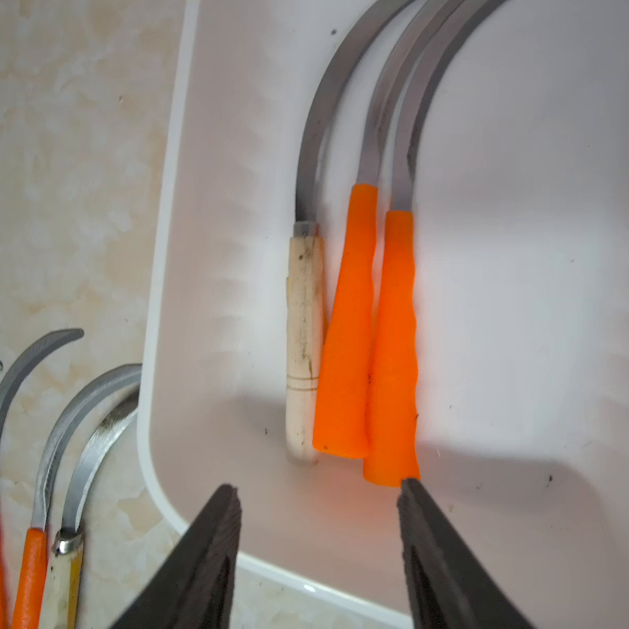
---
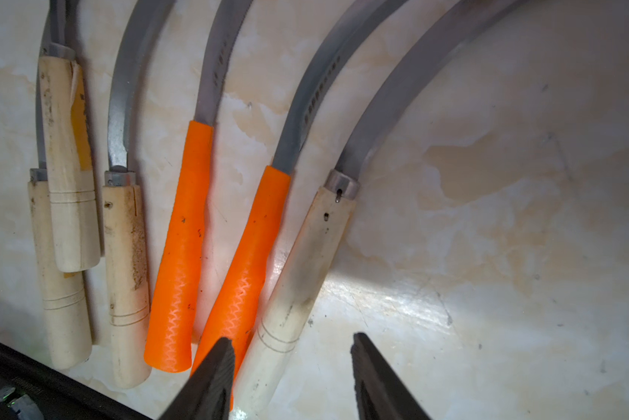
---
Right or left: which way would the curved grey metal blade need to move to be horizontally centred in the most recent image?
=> left
